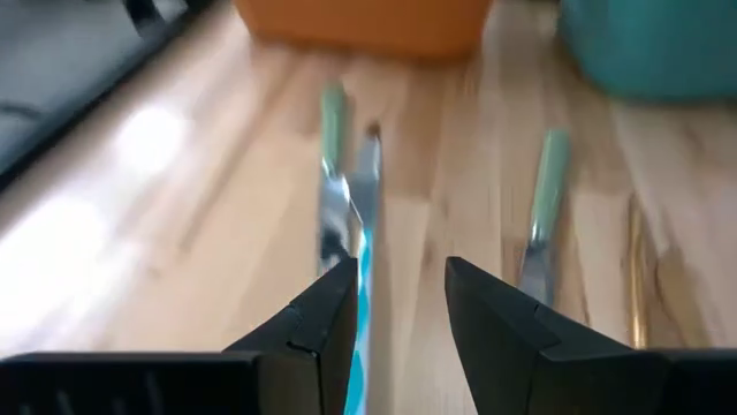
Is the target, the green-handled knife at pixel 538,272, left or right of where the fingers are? right
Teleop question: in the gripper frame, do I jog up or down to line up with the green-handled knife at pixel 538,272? down
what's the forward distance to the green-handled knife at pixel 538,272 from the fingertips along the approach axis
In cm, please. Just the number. 9
